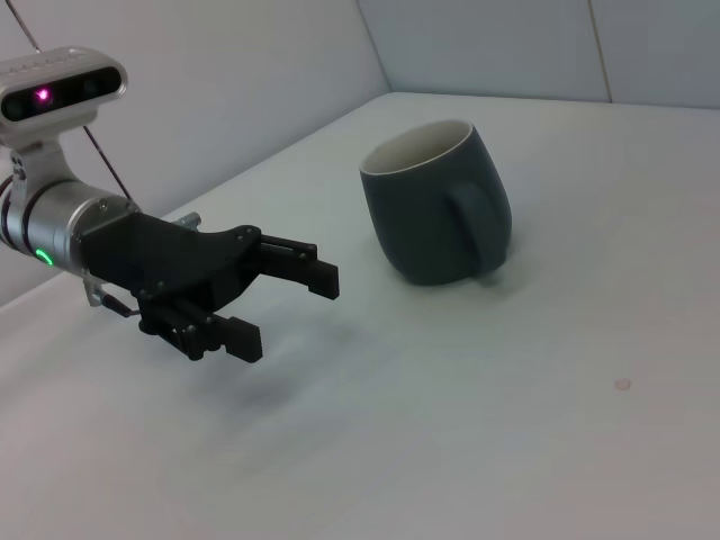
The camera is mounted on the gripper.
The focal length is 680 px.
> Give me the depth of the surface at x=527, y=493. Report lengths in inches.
approximately 12 inches
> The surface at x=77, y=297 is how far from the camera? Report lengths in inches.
approximately 28 inches
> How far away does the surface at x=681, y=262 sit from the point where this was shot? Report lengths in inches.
approximately 15 inches
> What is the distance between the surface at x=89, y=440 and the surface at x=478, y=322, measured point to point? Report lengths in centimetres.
approximately 27 centimetres
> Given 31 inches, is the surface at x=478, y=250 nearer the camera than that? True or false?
true
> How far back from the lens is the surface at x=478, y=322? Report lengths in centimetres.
approximately 41 centimetres
